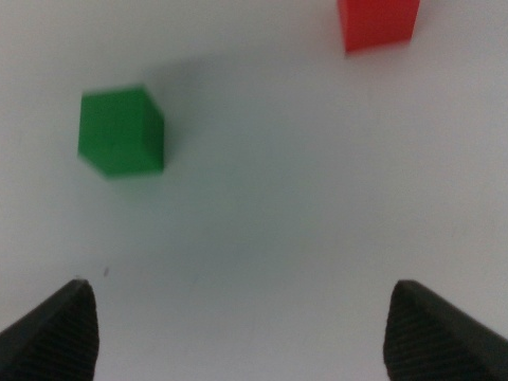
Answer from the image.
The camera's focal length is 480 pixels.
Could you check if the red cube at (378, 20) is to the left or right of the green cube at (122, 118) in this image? right
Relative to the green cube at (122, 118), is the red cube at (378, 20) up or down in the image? up
